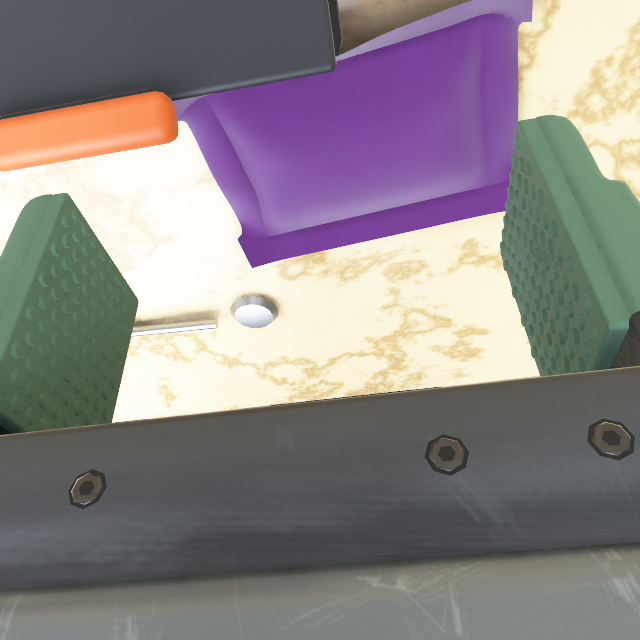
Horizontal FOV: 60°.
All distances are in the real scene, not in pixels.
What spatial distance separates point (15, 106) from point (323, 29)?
9.6 centimetres

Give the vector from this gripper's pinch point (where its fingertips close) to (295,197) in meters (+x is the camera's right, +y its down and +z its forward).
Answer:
(-0.010, -0.051, 0.202)

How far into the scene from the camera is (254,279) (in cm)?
40.8

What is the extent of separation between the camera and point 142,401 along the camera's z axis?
542 millimetres

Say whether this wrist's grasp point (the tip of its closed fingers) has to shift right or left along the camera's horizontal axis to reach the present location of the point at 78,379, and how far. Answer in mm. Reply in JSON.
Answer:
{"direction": "left", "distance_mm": 45}

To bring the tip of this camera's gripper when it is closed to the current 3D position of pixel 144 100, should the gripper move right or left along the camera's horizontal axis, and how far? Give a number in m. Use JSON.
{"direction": "left", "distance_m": 0.044}

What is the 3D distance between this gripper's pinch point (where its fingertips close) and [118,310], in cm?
4.9

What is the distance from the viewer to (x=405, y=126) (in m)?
0.293

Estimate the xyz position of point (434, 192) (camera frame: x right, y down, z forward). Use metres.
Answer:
(0.070, -0.078, 0.338)

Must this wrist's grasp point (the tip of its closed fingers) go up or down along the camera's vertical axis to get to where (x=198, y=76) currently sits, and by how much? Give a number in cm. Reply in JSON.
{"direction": "up", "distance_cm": 4.9}

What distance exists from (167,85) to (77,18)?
0.033 m

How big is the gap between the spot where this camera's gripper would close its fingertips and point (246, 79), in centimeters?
5.9

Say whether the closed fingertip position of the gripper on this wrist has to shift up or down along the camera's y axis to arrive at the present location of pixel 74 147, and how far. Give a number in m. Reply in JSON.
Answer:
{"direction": "up", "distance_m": 0.027}

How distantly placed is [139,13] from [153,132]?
37mm

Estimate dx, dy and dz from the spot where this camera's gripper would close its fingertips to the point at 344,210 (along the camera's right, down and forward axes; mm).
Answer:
(20, -45, 214)

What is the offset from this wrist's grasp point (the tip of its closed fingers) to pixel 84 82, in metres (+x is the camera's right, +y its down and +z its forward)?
(-0.066, -0.048, 0.036)

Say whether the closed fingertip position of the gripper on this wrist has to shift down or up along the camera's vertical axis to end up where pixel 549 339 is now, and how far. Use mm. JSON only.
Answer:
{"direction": "down", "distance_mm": 26}

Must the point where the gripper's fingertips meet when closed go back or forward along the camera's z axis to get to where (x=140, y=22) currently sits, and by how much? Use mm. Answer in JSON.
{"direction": "forward", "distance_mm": 32}

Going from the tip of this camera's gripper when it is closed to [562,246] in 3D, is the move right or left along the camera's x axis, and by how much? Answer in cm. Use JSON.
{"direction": "right", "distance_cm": 4.5}

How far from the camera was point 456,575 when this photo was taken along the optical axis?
2.14 inches
